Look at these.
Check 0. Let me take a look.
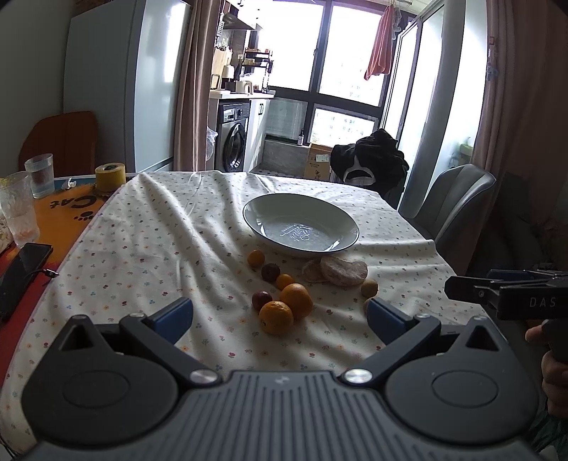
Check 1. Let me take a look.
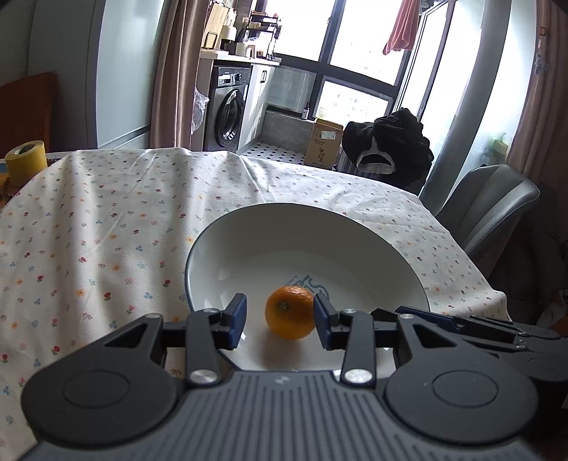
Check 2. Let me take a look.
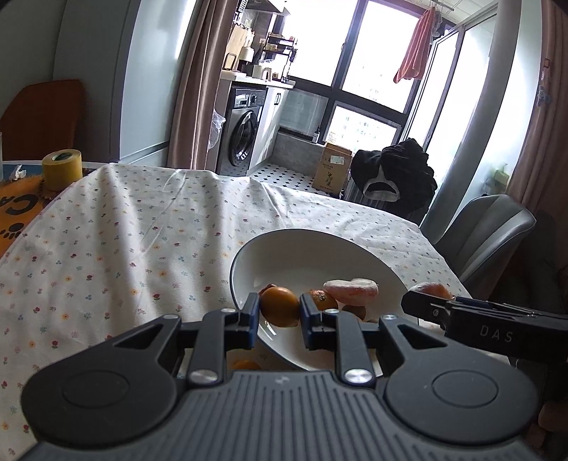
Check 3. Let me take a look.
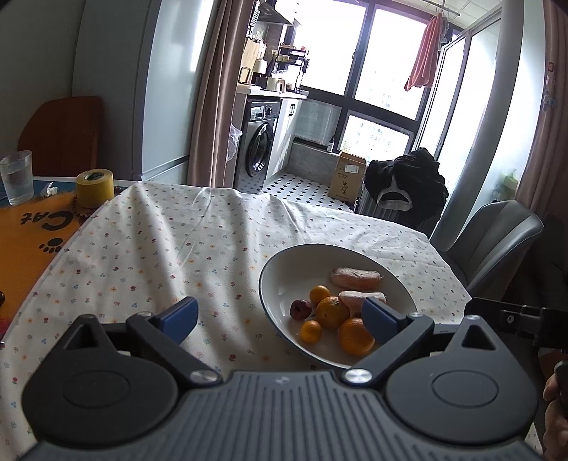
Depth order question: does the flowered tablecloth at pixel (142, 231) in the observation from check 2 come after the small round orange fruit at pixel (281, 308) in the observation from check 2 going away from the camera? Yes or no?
yes

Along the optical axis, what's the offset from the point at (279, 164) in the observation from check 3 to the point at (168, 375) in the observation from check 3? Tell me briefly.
-255.2 cm.

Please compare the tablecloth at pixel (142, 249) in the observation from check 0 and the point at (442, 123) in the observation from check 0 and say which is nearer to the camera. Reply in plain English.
The tablecloth at pixel (142, 249) in the observation from check 0, I think.

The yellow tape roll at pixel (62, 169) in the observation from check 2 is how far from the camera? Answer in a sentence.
I'd estimate 31.2 cm.

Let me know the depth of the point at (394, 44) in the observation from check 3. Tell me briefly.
195.7 cm.

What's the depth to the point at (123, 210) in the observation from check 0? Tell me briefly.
Approximately 45.3 cm.

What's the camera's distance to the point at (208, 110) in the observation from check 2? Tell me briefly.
Roughly 113.9 cm from the viewpoint.

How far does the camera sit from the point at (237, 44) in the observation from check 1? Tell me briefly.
148.3 cm from the camera.

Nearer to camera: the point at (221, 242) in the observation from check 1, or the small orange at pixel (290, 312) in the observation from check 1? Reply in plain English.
The small orange at pixel (290, 312) in the observation from check 1, I think.

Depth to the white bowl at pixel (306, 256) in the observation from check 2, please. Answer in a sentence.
It's roughly 32.3 cm from the lens.

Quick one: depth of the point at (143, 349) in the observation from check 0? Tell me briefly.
6.9 cm or so.

